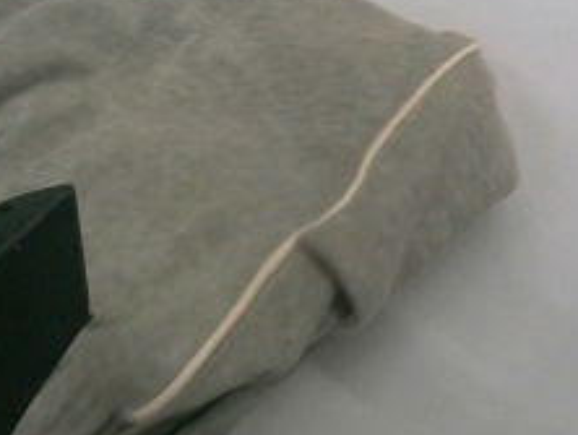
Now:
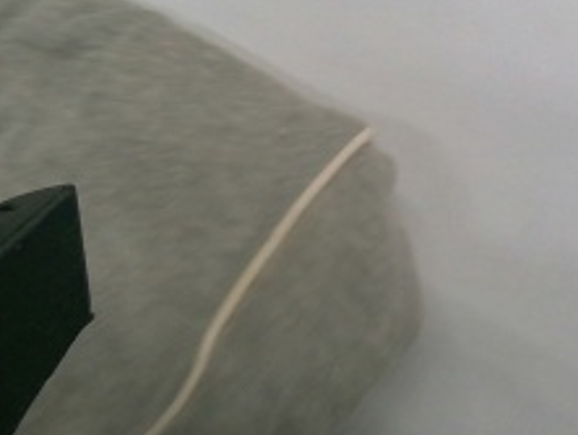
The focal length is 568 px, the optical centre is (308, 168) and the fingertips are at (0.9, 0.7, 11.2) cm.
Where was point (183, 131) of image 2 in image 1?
[330, 40]
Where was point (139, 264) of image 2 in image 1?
[291, 135]
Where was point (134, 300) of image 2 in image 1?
[289, 158]
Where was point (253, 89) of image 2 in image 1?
[382, 18]
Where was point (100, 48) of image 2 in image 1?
out of view
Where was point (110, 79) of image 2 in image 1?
[270, 4]
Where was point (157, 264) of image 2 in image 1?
[308, 133]
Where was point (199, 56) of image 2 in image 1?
out of view
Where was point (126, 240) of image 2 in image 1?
[280, 120]
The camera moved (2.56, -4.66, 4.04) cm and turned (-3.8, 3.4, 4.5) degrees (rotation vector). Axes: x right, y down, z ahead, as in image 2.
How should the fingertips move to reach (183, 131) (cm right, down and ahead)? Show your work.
Same point in image 1: (330, 40)
Lens distortion: small
With the camera's turn undone = (330, 40) rotated by (3.8, -3.4, -4.5) degrees = (285, 0)
Parallax in y = 0 - 131 = -131 px
Pixels from centre = 0 - 168 = -168 px
Depth = (focal length · move down - pixels from centre · move ahead) / parallax = (568 · (-4.66) - (-168) · 4.04) / (-131) = (-2646.88 - (-678.72)) / (-131) = -1968.16 / (-131) = 15.0 cm
Right of the camera = (x - centre x) · depth / focal length = (183 - 308) · 15.0 / 568 = -3.3 cm
Down from the camera = (y - centre y) · depth / focal length = (131 - 168) · 15.0 / 568 = -1.0 cm
Offset = (right, down, depth) - fingertips = (-3.3, -1.0, 15.0) - (0.9, 0.7, 11.2) = (-4.2, -1.7, 3.8) cm
Would the fingertips close on that exact spot? no
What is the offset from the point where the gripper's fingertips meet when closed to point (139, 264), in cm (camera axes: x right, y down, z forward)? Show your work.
Same point in image 1: (291, 135)
Lens distortion: small
With the camera's turn undone = (291, 135) rotated by (3.8, -3.4, -4.5) degrees = (253, 100)
Parallax in y = 100 - 264 = -164 px
Pixels from centre = 100 - 168 = -68 px
Depth = (focal length · move down - pixels from centre · move ahead) / parallax = (568 · (-4.66) - (-68) · 4.04) / (-164) = (-2646.88 - (-274.72)) / (-164) = -2372.16 / (-164) = 14.5 cm
Right of the camera = (x - centre x) · depth / focal length = (139 - 308) · 14.5 / 568 = -4.3 cm
Down from the camera = (y - centre y) · depth / focal length = (264 - 168) · 14.5 / 568 = 2.5 cm
Offset = (right, down, depth) - fingertips = (-4.3, 2.5, 14.5) - (0.9, 0.7, 11.2) = (-5.2, 1.8, 3.3) cm
Would the fingertips close on that exact spot? no
